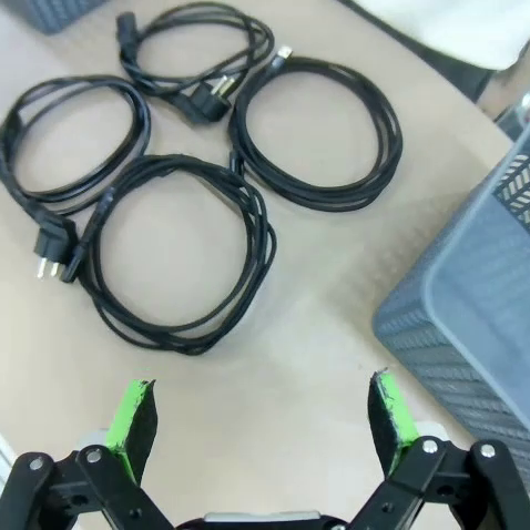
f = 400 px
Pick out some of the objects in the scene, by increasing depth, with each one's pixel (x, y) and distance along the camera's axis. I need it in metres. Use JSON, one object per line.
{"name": "coiled black cable", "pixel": [197, 337], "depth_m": 0.306}
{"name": "coiled black cable", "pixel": [202, 99], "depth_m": 0.337}
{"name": "coiled black cable", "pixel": [358, 195], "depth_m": 0.342}

